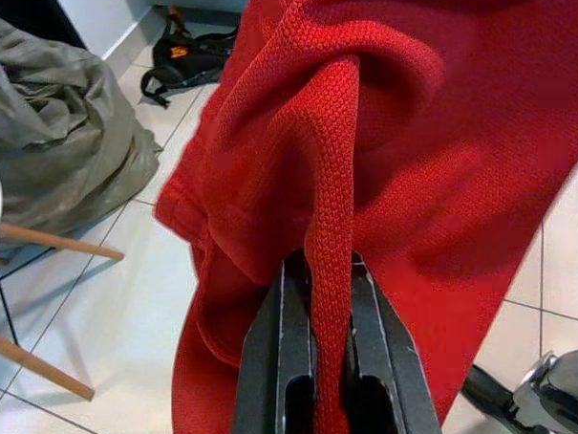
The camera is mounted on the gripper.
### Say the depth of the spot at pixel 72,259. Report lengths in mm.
Estimated at 1001 mm.

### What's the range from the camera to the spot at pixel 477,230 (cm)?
10.7 cm from the camera.

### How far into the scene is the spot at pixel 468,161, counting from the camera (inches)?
Roughly 3.9 in.

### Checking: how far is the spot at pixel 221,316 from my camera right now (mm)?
I'd estimate 113 mm.

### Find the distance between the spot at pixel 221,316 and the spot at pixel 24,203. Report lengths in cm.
roughly 99.8 cm

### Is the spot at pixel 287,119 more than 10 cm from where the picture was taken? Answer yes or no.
No.

